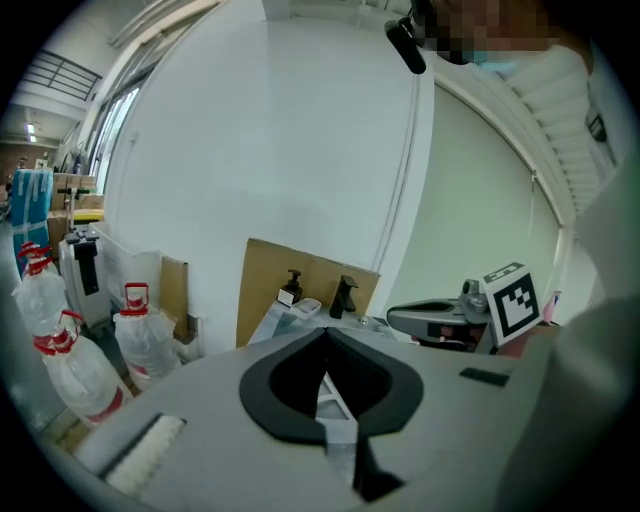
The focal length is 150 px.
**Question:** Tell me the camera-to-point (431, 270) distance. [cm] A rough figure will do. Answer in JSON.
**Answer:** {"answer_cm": 81}

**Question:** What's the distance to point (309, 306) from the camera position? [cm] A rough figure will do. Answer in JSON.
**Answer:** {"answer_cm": 56}

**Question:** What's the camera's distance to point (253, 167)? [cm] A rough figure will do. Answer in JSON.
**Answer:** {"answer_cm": 59}

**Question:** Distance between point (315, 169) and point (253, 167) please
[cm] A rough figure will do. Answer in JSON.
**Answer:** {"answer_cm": 28}

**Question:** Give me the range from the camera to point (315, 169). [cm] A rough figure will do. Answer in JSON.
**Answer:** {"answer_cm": 60}

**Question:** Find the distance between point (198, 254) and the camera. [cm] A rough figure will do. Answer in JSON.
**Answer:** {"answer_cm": 66}

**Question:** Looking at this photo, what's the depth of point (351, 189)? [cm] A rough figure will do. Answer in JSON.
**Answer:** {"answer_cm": 62}

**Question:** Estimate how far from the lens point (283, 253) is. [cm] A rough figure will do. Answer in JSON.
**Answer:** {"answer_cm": 64}

